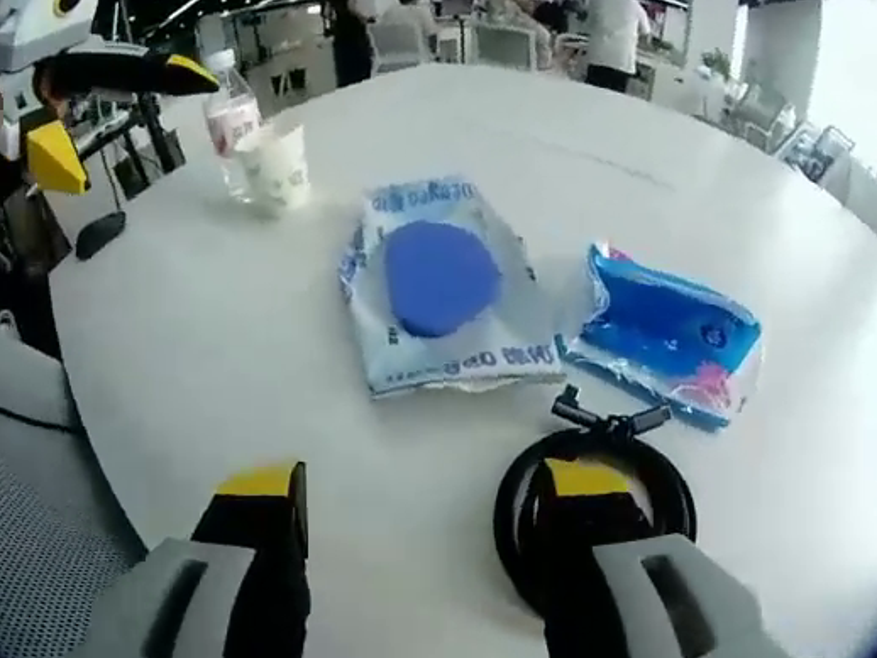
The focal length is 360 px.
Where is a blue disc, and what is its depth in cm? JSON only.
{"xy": [444, 276], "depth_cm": 24.1}
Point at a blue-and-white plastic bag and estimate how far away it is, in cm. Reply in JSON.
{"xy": [508, 344], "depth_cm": 19.5}
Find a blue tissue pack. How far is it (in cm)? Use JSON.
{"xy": [662, 334], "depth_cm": 19.0}
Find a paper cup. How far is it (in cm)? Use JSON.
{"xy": [271, 156], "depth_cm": 27.6}
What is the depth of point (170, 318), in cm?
24.9
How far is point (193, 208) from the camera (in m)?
0.380
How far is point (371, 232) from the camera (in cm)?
28.2
